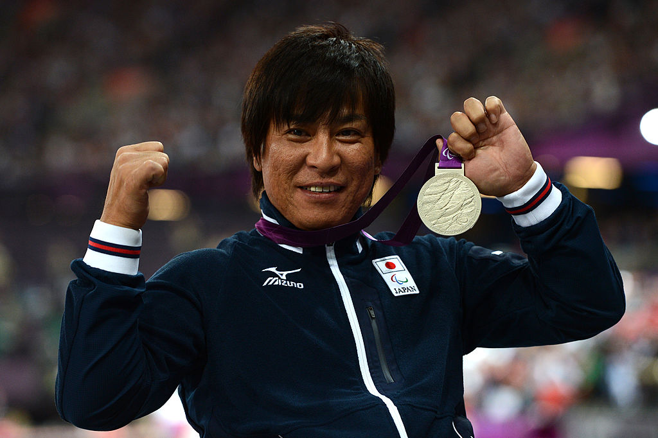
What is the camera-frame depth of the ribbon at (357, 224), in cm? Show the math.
Edge pixels: (255, 228), (443, 137)
Physical size parallel to the image plane ≈ 27.9 cm
Apparent size = √((443 - 255)² + (228 - 137)²) = 209 px
Focal length ≈ 2910 px
Distance from the camera = focal length × physical size / apparent size = 2910 × 27.9 / 209 = 388.5 cm
